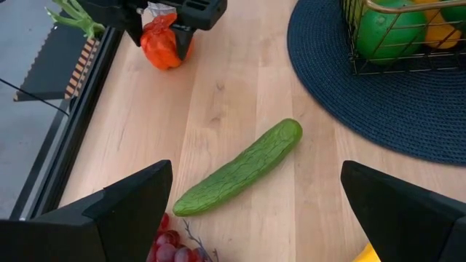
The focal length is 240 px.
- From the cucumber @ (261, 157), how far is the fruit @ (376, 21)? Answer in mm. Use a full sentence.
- The distance from the cucumber @ (261, 157) to the fruit @ (376, 21) is 180 millimetres.
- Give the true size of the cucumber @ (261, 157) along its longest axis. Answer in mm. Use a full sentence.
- The length of the cucumber @ (261, 157) is about 158 millimetres.
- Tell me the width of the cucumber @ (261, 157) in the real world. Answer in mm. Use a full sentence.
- The estimated width of the cucumber @ (261, 157) is 31 millimetres.
